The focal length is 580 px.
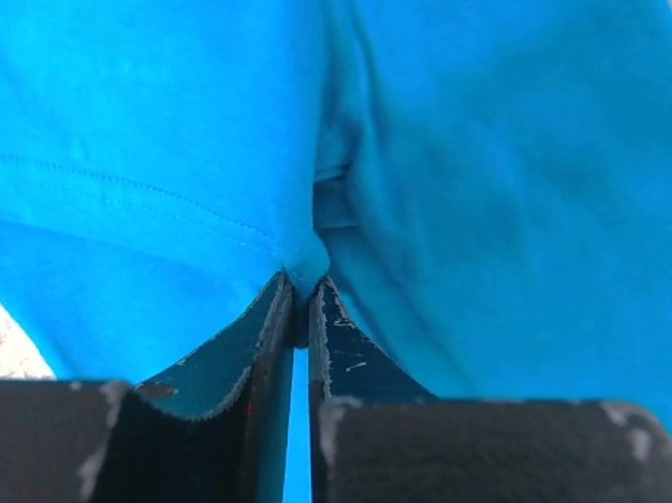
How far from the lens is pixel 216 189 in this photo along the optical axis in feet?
0.545

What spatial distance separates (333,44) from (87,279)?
4.33 inches

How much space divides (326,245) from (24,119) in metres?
0.099

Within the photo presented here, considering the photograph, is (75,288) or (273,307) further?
(75,288)

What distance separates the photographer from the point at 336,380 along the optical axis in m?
0.082

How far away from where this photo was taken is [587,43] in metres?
0.155

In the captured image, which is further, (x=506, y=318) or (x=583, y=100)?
(x=506, y=318)

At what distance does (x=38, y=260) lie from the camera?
18.7 centimetres

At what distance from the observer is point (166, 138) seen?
165 mm

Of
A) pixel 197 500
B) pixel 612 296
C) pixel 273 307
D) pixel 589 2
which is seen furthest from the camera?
pixel 612 296

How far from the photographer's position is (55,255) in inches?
7.35

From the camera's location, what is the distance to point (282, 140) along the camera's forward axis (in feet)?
0.513

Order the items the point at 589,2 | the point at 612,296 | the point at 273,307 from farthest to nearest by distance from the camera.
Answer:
the point at 612,296, the point at 589,2, the point at 273,307

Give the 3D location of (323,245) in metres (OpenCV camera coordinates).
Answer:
(-0.004, -0.002, 0.177)

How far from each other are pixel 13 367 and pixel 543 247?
184 mm

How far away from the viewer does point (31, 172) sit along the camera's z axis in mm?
173

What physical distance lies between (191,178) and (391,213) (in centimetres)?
5.9

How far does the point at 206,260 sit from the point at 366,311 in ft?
0.173

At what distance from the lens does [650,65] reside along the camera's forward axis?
0.156 meters

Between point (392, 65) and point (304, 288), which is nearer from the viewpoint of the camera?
point (304, 288)

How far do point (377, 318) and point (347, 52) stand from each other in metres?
0.082

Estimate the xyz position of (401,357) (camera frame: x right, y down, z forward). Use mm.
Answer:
(21, 34, 187)

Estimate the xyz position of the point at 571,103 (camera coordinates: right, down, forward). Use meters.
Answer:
(0.066, -0.042, 0.160)
